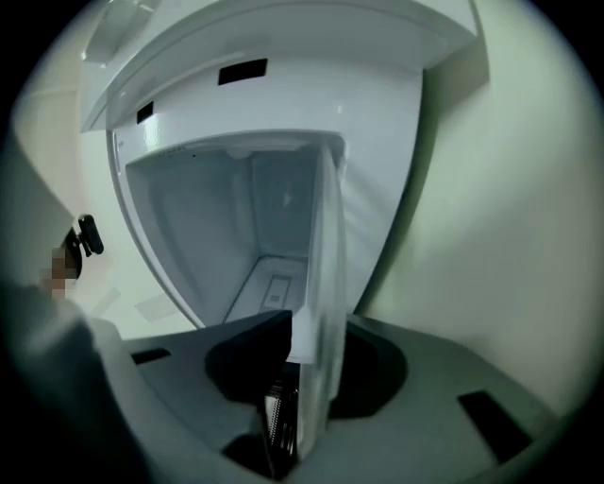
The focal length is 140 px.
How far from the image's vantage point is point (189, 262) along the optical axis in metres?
0.16

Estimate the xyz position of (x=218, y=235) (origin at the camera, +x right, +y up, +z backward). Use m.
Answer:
(-0.149, 0.008, -0.224)

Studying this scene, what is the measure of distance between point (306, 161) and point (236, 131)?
0.23m

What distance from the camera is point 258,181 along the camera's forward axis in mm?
295

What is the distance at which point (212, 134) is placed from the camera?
0.202 ft

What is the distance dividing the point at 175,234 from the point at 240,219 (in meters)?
0.16

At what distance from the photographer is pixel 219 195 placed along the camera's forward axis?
0.692 feet

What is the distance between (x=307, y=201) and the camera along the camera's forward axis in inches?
12.75

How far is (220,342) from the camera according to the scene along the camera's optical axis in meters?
0.05

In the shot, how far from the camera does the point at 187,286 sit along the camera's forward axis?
0.518 ft

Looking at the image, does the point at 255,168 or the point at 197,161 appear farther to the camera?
the point at 255,168

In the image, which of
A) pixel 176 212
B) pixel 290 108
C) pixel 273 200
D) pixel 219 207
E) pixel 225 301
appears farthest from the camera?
pixel 273 200

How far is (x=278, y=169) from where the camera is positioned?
28.1cm

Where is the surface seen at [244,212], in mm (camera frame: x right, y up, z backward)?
(-135, 64, -303)

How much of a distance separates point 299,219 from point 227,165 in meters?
0.20

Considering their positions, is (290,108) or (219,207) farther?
(219,207)

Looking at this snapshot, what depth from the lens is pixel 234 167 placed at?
0.766ft

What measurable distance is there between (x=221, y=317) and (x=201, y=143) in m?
0.28

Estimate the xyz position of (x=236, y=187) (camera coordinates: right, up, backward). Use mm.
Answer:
(-136, 105, -257)

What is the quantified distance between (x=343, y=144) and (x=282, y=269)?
14.95 inches

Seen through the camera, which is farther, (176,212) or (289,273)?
(289,273)

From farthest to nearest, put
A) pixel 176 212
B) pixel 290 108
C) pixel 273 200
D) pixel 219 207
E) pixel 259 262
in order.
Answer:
pixel 259 262 → pixel 273 200 → pixel 219 207 → pixel 176 212 → pixel 290 108

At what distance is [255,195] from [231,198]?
0.241 ft
